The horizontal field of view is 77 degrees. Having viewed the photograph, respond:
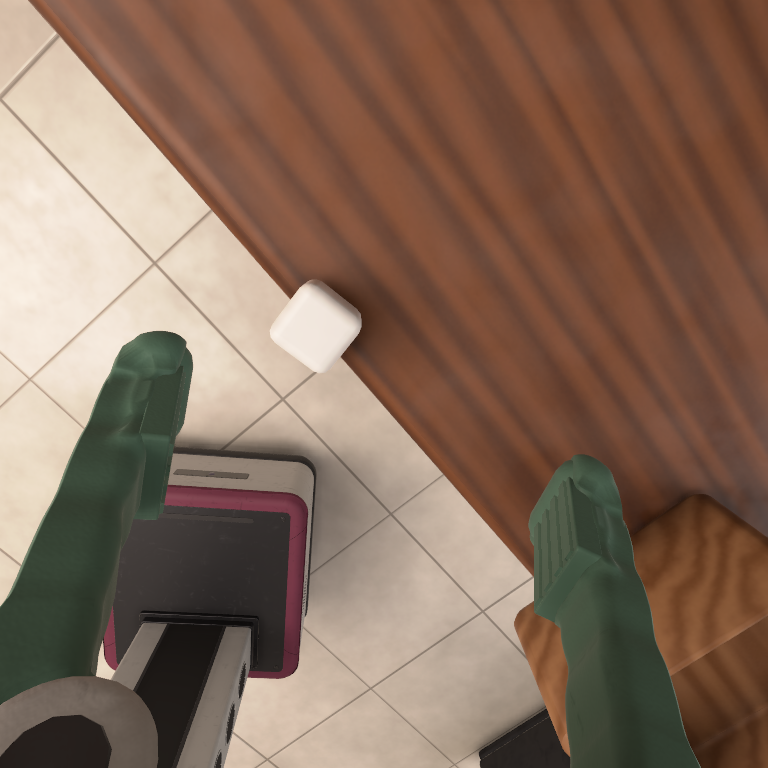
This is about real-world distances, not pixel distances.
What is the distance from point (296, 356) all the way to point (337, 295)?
0.036m

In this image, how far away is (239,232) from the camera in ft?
0.771

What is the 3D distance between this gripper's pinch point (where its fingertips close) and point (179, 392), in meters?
0.053

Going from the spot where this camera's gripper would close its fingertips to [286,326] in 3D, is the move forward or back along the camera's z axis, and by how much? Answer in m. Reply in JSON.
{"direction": "forward", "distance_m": 0.076}

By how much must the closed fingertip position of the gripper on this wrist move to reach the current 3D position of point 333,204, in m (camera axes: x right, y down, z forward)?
(-0.021, -0.101, 0.094)

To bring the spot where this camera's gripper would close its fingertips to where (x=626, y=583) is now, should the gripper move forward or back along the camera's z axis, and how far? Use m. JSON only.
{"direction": "back", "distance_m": 0.037}

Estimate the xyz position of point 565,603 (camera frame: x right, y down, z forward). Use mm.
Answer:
(40, 48, 106)

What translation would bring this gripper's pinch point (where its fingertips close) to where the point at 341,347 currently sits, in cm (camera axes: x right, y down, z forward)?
(-1.6, -3.2, 8.1)

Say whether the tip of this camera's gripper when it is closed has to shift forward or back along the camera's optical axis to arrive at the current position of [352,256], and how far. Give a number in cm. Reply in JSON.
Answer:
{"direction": "forward", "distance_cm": 10.1}

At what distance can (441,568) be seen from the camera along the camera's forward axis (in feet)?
3.967

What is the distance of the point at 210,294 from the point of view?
3.272 feet

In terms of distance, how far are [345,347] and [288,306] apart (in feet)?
0.101

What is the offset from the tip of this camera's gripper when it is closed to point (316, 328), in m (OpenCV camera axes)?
(-0.027, -0.040, 0.077)

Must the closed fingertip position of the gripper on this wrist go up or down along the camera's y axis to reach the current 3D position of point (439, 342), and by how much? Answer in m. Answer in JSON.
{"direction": "up", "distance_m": 0.037}

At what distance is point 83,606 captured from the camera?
2.38 inches

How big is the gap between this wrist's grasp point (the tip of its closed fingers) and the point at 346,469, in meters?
1.007

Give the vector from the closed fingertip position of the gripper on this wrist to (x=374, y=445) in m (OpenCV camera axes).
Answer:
(-0.019, 0.126, 0.973)

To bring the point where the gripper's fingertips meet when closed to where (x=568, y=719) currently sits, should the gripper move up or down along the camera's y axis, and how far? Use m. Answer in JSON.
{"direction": "down", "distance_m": 0.044}

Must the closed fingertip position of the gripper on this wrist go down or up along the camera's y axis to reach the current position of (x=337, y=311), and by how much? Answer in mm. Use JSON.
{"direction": "up", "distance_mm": 47}

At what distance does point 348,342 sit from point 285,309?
0.102ft
